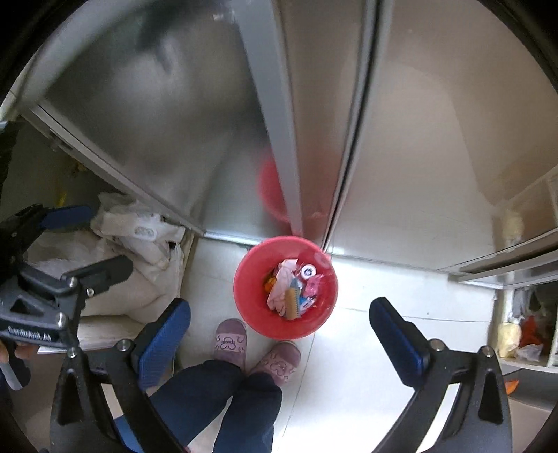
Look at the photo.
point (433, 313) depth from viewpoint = 552 mm.
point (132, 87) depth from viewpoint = 101 mm.
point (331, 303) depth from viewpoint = 415 mm.
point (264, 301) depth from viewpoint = 557 mm.
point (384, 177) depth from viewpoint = 185 mm.
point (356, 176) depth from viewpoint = 197 mm.
